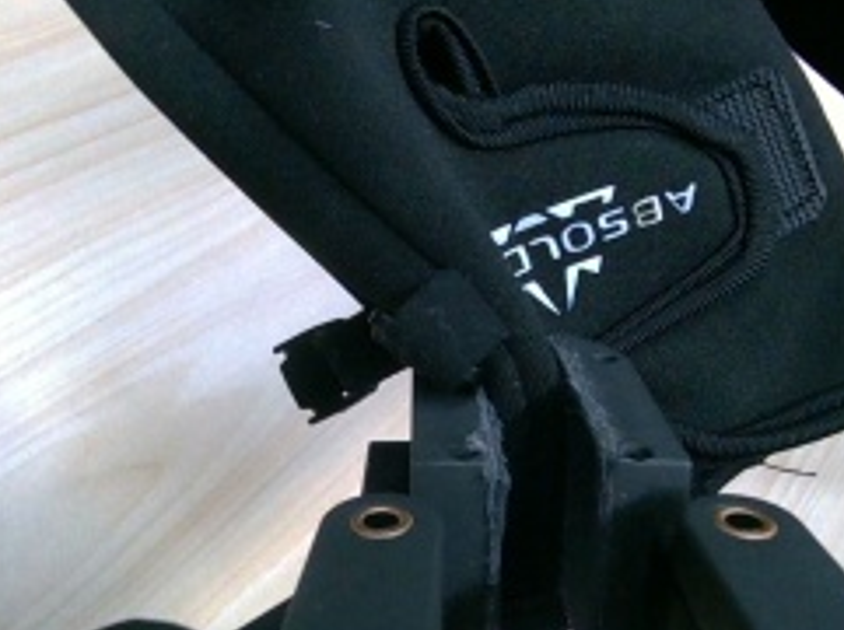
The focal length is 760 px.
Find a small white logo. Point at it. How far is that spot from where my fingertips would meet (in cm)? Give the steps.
Where the fingertips would meet: pixel (513, 403), depth ≈ 11.4 cm
Small white logo: pixel (558, 239), depth ≈ 9.4 cm
Forward = object depth - fingertip depth = 9.4 - 11.4 = -2.0 cm
Right of the fingertips ≈ 0.4 cm
Down from the fingertips ≈ -2.2 cm
Total distance = sqrt(forward^2 + right^2 + down^2) = sqrt((-2.0)^2 + 0.4^2 + (-2.2)^2) = 3.0 cm
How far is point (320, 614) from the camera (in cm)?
5.9
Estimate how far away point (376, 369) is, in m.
0.09
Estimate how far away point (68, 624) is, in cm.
21.6
